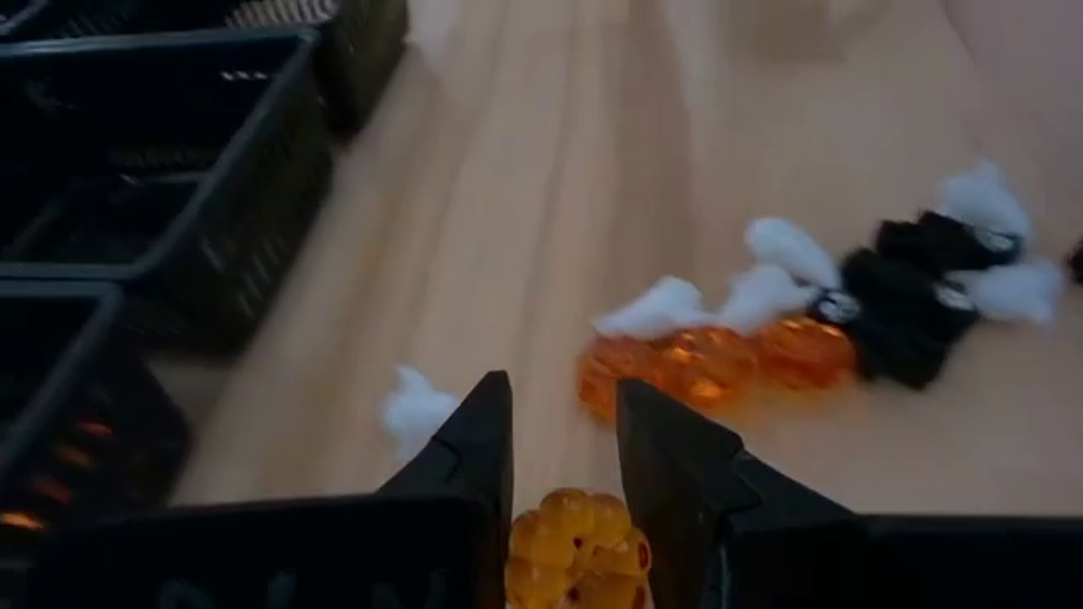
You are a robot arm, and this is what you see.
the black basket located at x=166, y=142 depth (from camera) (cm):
23.5
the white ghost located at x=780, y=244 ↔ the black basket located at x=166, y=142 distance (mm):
250
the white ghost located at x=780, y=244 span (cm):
2.7
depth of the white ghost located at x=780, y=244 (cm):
15.5
